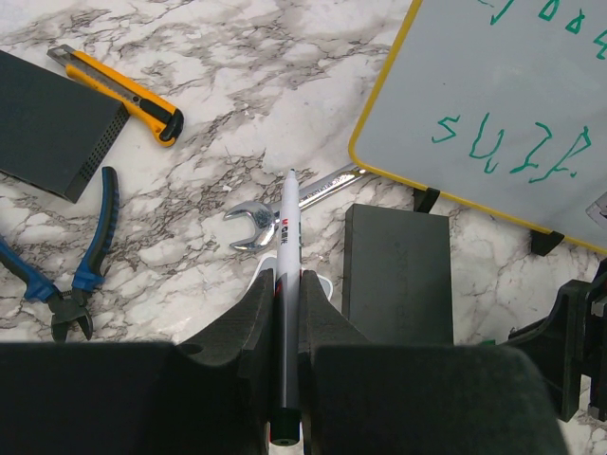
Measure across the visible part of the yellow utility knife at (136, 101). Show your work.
Actual span ≈ 14.5 cm
Edge pixels: (60, 45), (180, 134)
Span in the image = √((180 − 60)² + (134 − 45)²) = 149 px
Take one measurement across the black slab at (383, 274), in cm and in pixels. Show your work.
Actual span ≈ 10.3 cm
Edge pixels: (343, 274), (450, 274)
Span in the image = 450 − 343 = 107 px
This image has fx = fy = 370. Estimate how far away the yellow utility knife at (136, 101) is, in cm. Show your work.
Depth = focal length × actual span ÷ span in the image = 370 × 14.5 ÷ 149 = 36.0 cm
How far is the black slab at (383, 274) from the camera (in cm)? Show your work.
Depth = focal length × actual span ÷ span in the image = 370 × 10.3 ÷ 107 = 35.6 cm
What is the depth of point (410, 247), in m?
0.351
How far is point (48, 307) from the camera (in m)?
0.303
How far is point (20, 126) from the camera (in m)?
0.314
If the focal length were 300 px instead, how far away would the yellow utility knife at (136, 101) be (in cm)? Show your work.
Depth = focal length × actual span ÷ span in the image = 300 × 14.5 ÷ 149 = 29.2 cm
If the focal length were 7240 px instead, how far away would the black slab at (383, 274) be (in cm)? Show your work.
Depth = focal length × actual span ÷ span in the image = 7240 × 10.3 ÷ 107 = 696.9 cm
